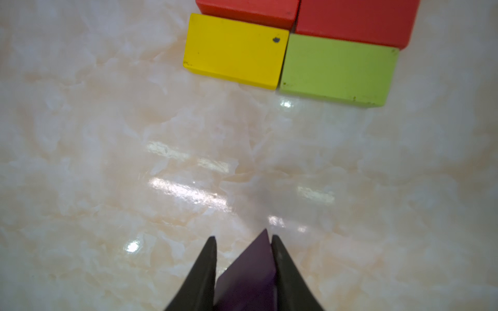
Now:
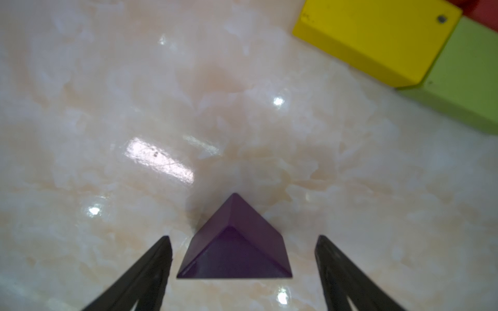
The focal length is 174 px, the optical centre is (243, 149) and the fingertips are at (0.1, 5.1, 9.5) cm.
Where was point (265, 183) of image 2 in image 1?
[202, 183]
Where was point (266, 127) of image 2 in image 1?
[192, 141]
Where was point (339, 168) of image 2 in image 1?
[255, 161]
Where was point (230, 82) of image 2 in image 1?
[160, 114]
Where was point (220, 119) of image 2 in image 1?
[159, 143]
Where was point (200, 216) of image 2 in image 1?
[161, 218]
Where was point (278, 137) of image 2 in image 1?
[202, 147]
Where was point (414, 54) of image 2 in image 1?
[266, 67]
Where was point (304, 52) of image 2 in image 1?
[204, 82]
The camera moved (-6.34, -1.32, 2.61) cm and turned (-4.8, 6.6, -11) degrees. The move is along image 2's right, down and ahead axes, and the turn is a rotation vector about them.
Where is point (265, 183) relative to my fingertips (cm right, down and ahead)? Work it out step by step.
In image 1: (202, 183)
Lens distortion: small
Corrected for the turn = (202, 183) rotated by (4.8, -6.6, 11) degrees = (176, 159)
Parallax in x = 176 − 265 = -89 px
Pixels from centre = 176 − 243 = -67 px
Depth = (focal length × move right − pixels from centre × move ahead) ÷ parallax = (174 × (-6.34) − (-67) × 2.61) ÷ (-89) = (-1103.16 − (-174.87)) ÷ (-89) = -928.29 ÷ (-89) = 10.4 cm
Right of the camera = (x − centre x) × depth ÷ focal length = (265 − 243) × 10.4 ÷ 174 = 1.3 cm
Down from the camera = (y − centre y) × depth ÷ focal length = (183 − 149) × 10.4 ÷ 174 = 2.0 cm
From the fingertips = (right, down, depth) − fingertips = (1.3, 2.0, 10.4) − (0.1, 5.1, 9.5) = (1.2, -3.1, 0.9) cm
Would the fingertips close on that exact spot? no
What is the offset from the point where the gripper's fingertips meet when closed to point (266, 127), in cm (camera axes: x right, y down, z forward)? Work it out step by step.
In image 1: (192, 141)
Lens distortion: small
Corrected for the turn = (192, 141) rotated by (4.8, -6.6, 11) degrees = (173, 114)
Parallax in x = 173 − 266 = -93 px
Pixels from centre = 173 − 243 = -70 px
Depth = (focal length × move right − pixels from centre × move ahead) ÷ parallax = (174 × (-6.34) − (-70) × 2.61) ÷ (-93) = (-1103.16 − (-182.7)) ÷ (-93) = -920.46 ÷ (-93) = 9.9 cm
Right of the camera = (x − centre x) × depth ÷ focal length = (266 − 243) × 9.9 ÷ 174 = 1.3 cm
Down from the camera = (y − centre y) × depth ÷ focal length = (127 − 149) × 9.9 ÷ 174 = -1.3 cm
From the fingertips = (right, down, depth) − fingertips = (1.3, -1.3, 9.9) − (0.1, 5.1, 9.5) = (1.2, -6.4, 0.4) cm
Would the fingertips close on that exact spot? no
